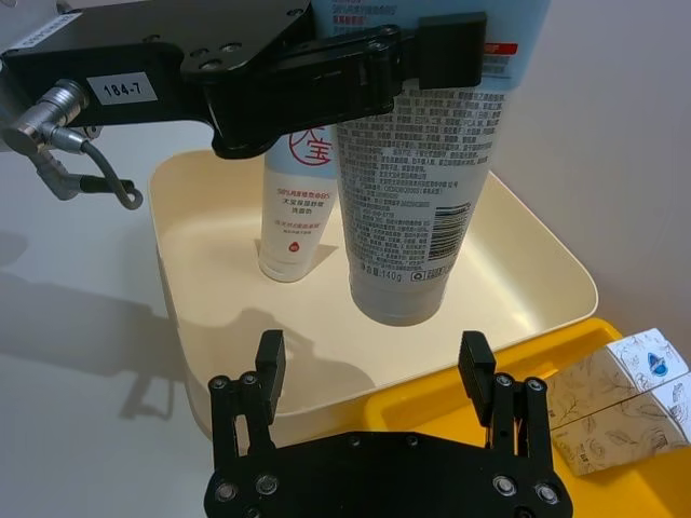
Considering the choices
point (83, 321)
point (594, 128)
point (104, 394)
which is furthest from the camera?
point (594, 128)

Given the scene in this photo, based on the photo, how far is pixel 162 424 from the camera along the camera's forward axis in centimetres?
28.1

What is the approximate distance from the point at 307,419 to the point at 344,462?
0.13 metres

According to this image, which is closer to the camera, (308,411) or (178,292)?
(308,411)

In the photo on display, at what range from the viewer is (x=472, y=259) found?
471mm

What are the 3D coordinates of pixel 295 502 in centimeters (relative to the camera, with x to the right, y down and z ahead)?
(-1.3, 6.1, 10.6)

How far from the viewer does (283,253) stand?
0.36m

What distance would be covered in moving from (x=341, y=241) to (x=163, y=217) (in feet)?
0.56

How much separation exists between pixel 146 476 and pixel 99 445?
0.04 metres

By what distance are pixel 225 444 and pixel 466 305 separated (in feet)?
1.10

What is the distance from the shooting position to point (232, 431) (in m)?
0.13

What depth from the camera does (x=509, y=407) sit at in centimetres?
13.9

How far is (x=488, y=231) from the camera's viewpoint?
469 mm

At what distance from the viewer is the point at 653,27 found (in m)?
0.31

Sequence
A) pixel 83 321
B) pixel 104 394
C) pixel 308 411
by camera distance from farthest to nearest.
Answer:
pixel 83 321 > pixel 104 394 > pixel 308 411

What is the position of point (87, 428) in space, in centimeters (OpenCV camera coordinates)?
(-16.8, 11.0, 27.2)

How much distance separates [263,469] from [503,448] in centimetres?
7.0

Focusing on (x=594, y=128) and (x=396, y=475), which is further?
(x=594, y=128)

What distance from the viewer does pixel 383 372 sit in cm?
35.1

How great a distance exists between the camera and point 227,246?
40.1cm

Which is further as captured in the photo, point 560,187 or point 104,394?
point 560,187

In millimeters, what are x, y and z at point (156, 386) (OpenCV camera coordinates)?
(-135, 90, 297)

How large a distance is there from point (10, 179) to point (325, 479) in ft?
1.45
